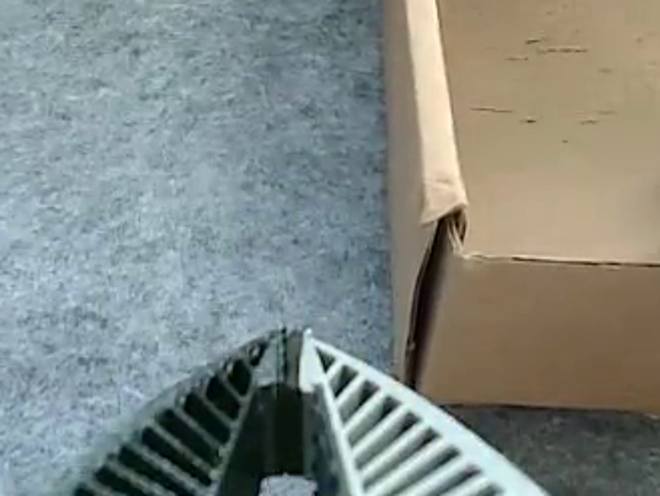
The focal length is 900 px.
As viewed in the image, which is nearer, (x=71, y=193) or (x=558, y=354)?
(x=558, y=354)

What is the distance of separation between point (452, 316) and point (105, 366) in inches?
3.29

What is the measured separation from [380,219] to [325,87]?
0.155 ft

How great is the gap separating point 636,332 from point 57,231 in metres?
0.14

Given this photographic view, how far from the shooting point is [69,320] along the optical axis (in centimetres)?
20.6

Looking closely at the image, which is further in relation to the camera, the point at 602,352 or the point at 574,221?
the point at 574,221

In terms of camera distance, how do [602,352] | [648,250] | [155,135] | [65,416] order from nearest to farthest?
[602,352], [65,416], [648,250], [155,135]

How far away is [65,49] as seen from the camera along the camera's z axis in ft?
0.84

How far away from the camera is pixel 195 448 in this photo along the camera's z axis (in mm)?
109

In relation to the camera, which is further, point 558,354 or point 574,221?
point 574,221

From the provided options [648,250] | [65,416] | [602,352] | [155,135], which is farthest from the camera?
[155,135]

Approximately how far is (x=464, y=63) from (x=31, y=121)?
0.12m

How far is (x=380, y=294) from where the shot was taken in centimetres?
21.0

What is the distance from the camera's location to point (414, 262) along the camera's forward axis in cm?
15.9

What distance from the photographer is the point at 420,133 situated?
15.0 centimetres

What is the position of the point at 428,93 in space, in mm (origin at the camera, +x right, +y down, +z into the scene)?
(17, -26, 153)

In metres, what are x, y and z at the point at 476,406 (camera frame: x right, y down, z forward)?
(0.031, 0.034, 0.193)

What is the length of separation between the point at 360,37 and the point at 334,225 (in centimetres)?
6.8

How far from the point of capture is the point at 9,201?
0.739 feet

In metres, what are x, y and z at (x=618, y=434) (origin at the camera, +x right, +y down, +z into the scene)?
(0.060, 0.039, 0.191)

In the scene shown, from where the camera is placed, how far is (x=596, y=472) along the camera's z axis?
0.19m

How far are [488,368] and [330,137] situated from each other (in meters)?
0.09

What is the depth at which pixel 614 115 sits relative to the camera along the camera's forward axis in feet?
0.79
